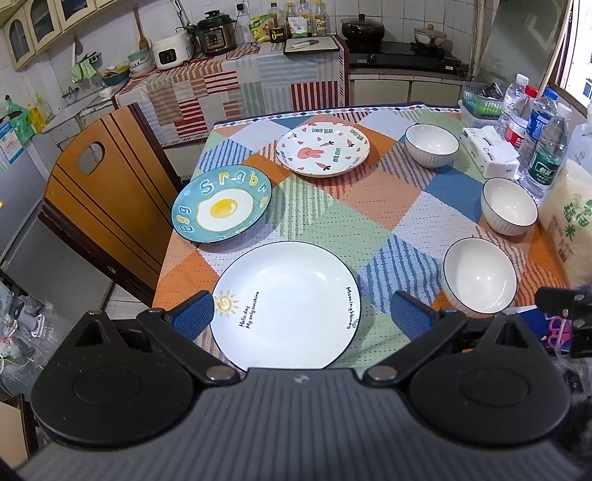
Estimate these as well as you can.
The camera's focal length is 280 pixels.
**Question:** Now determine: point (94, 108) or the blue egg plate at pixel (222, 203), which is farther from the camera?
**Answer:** point (94, 108)

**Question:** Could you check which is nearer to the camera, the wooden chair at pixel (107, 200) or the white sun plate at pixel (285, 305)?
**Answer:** the white sun plate

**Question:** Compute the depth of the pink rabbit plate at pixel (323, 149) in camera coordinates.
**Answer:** approximately 0.594 m

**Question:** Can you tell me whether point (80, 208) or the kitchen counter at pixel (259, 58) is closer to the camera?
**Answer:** point (80, 208)

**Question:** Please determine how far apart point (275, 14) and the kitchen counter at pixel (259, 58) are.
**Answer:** approximately 0.416 m

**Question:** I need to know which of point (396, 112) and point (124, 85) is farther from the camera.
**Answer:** point (124, 85)

